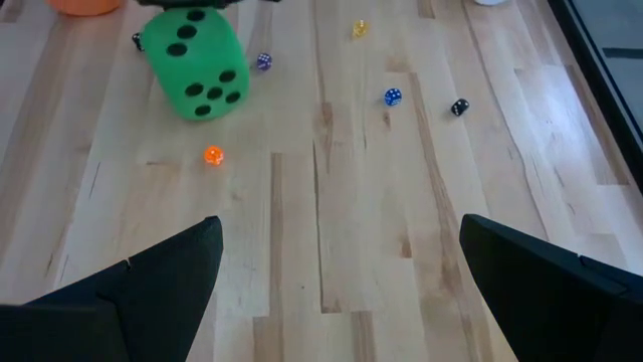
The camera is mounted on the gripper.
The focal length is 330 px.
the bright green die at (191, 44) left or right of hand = Left
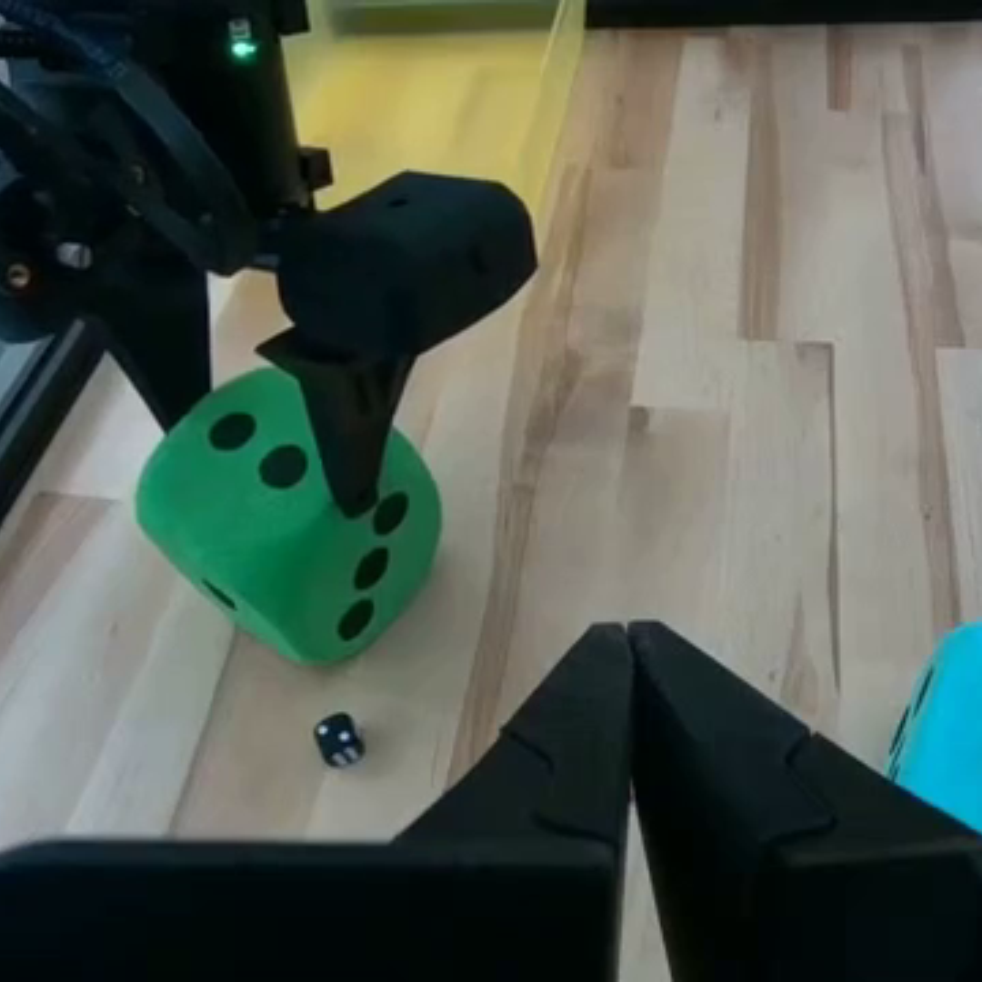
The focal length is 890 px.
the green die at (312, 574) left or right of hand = Left
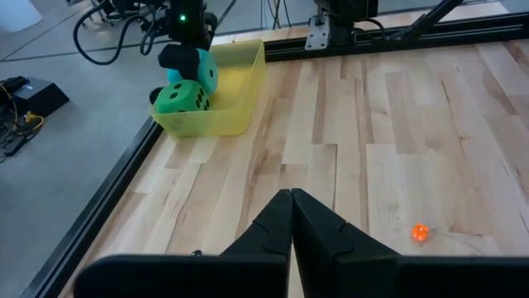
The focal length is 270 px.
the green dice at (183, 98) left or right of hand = Left
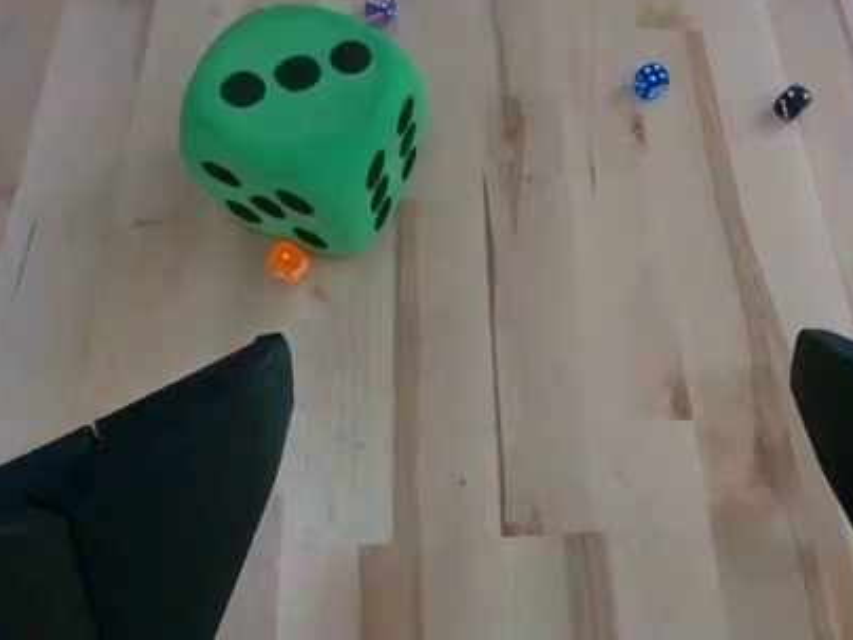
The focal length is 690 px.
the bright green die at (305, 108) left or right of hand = Left
